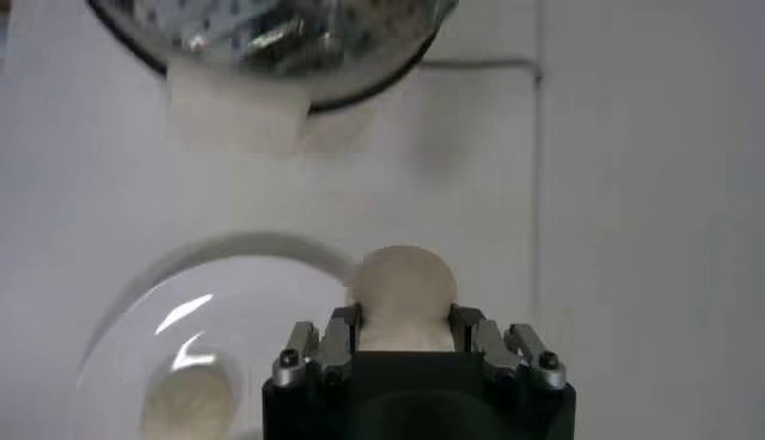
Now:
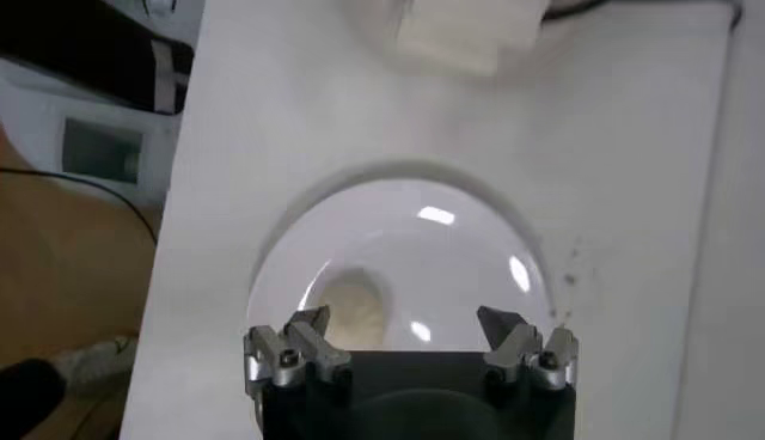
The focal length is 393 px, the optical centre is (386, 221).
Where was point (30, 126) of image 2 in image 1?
out of view
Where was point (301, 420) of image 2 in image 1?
on the gripper
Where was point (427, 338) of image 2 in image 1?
hidden
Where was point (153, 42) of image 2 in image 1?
out of view
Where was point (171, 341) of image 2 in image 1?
out of view
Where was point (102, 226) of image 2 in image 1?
out of view
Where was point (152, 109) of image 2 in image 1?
out of view
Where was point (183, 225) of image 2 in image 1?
out of view
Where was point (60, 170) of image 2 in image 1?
out of view
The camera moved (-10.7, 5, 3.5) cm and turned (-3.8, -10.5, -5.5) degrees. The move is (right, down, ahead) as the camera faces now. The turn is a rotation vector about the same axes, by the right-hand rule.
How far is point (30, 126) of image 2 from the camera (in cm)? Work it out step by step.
Match in image 1: out of view, so can't triangulate
Depth by eye ≈ 86.3 cm
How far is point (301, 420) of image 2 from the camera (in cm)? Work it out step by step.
Match in image 1: it moves with the camera, so can't triangulate
Depth by eye ≈ 12.8 cm
